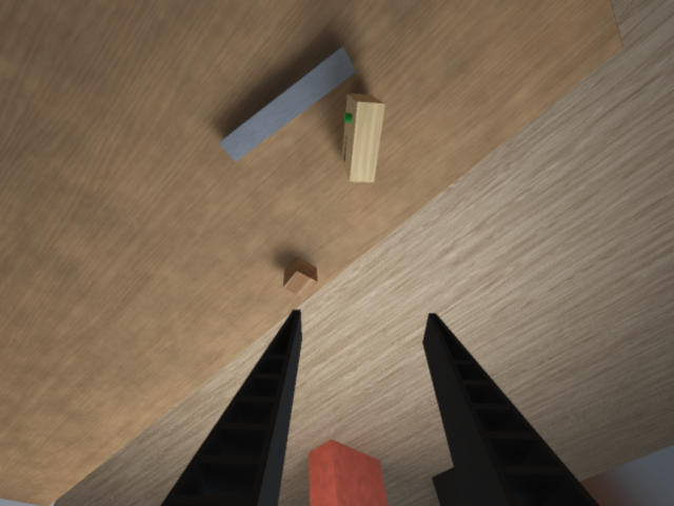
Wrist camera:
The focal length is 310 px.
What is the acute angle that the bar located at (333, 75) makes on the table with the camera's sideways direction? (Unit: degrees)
33 degrees
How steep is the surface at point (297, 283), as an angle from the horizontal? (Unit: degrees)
0 degrees
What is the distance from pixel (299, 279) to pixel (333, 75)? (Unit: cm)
29.0 centimetres
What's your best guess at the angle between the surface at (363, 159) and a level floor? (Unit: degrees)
0 degrees
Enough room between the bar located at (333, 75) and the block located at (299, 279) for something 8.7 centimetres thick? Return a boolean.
True
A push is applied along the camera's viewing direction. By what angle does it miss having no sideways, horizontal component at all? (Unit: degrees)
34 degrees
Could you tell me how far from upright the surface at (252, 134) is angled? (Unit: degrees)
90 degrees
